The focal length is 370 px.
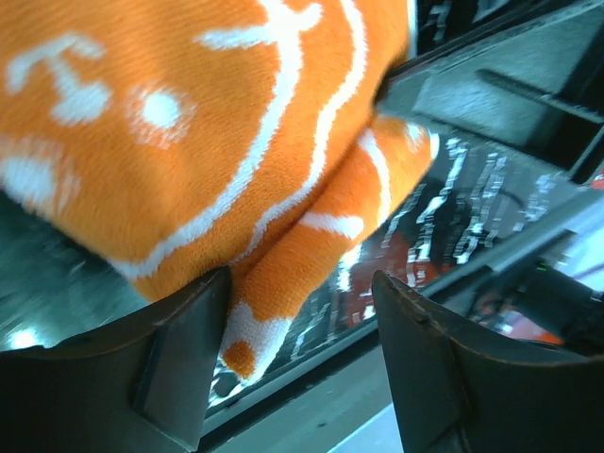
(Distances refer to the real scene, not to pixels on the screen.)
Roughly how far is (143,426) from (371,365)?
0.25 metres

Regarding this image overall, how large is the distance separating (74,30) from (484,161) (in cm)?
23.5

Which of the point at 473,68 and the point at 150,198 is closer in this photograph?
the point at 150,198

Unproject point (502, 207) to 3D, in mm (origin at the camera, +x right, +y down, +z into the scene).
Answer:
(163, -19, 300)

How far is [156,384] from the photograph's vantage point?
7.9 centimetres

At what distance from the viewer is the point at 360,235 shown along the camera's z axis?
0.496ft

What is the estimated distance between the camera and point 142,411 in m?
0.07

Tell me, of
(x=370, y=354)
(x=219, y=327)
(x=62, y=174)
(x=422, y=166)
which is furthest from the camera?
(x=370, y=354)

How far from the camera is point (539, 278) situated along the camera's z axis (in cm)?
38.8

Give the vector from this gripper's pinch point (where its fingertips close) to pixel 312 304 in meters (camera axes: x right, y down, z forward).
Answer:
(0.007, 0.023, 0.059)

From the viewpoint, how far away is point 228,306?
14.4 cm

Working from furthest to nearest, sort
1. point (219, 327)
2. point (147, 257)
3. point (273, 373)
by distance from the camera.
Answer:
1. point (273, 373)
2. point (219, 327)
3. point (147, 257)

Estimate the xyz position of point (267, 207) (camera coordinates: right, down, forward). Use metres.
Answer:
(-0.013, -0.008, 0.135)

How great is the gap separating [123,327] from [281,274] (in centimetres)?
6.4

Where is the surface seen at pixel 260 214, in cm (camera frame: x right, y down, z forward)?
(-1.5, -0.6, 13.5)

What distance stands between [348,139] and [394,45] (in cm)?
3.7

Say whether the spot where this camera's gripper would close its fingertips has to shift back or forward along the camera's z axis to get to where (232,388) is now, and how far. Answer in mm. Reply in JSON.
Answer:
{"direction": "forward", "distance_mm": 55}

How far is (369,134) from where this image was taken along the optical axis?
0.489 ft

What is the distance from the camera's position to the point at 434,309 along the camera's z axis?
0.10 metres

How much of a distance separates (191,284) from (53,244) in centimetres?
4.3

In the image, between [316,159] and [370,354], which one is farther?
[370,354]

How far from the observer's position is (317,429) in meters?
0.30

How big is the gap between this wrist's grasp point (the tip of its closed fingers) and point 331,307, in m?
0.08

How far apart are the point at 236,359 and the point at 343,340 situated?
129 mm

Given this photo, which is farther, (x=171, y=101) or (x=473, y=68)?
(x=473, y=68)

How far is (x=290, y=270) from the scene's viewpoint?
0.14 metres

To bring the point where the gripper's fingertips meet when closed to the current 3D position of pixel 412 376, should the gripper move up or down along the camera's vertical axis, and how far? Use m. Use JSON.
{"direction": "down", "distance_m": 0.019}
